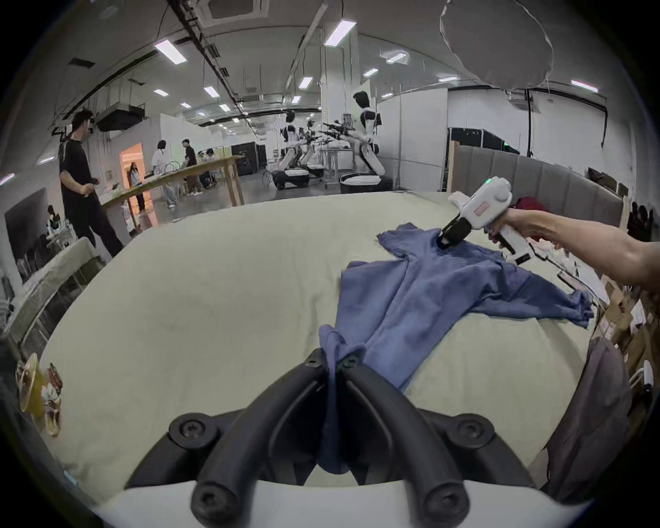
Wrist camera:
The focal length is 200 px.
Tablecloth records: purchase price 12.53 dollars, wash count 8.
Tell me the distance from the viewpoint to the spot at pixel <399, 158>. Answer: 3.020 meters
Relative to the camera, is the spot at pixel <388, 112> nearer than the spot at pixel <436, 285>? Answer: no
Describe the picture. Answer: Black gripper jaws hold part of a crumpled blue garment on a pale cloth-covered table while a hand at right holds a white and black device over it, with people and robots in the background.
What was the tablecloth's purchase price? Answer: The tablecloth's purchase price was 12.53 dollars.
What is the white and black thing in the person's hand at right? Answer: A handheld device with a grip
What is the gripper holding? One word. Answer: Fabric
which is deeper the spot at pixel <317, 212> or the crumpled blue cotton short-sleeved shirt located at <421, 300> Answer: the spot at pixel <317, 212>
